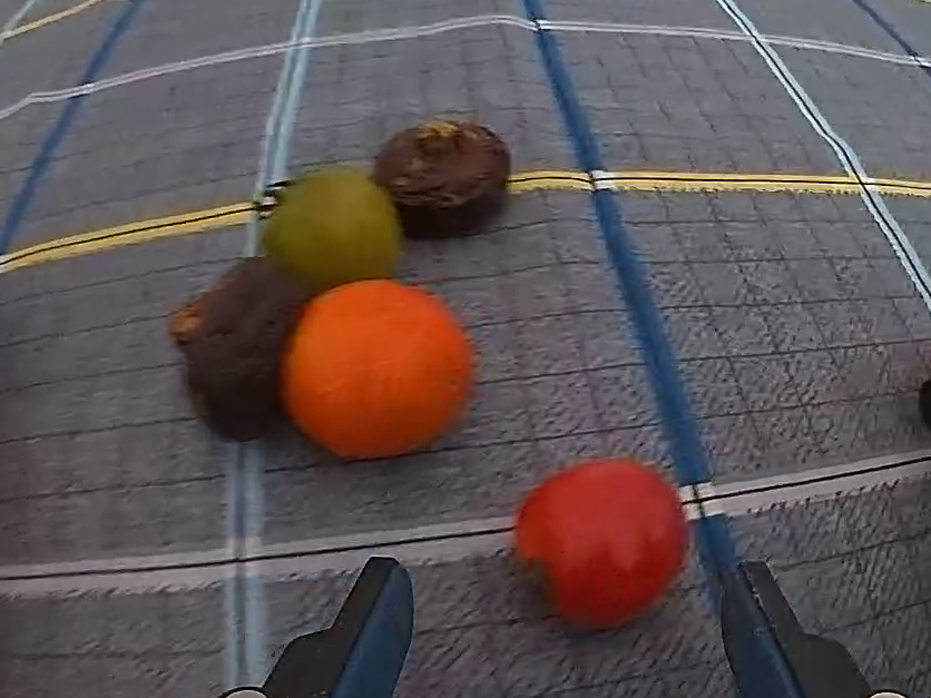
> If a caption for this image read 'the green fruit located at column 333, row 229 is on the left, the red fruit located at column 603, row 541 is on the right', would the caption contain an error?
no
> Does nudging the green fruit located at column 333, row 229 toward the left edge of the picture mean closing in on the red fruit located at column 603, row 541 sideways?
no
